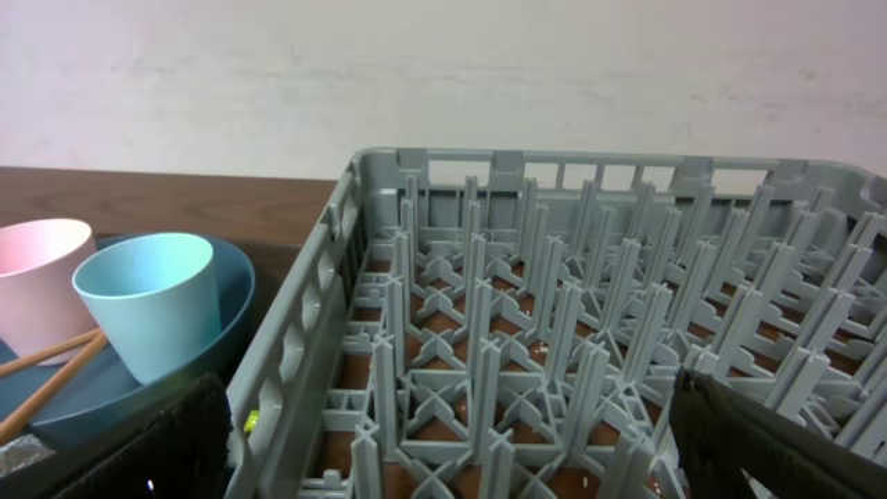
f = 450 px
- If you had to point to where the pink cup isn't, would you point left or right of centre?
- Right
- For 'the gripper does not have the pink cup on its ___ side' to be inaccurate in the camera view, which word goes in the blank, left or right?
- Left
